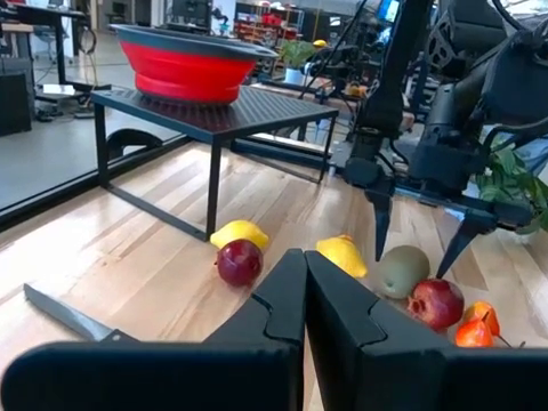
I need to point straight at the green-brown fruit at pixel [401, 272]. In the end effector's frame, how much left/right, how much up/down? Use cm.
13.0 to the right; 14.0 down

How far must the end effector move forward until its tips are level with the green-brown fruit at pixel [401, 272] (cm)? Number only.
24.6

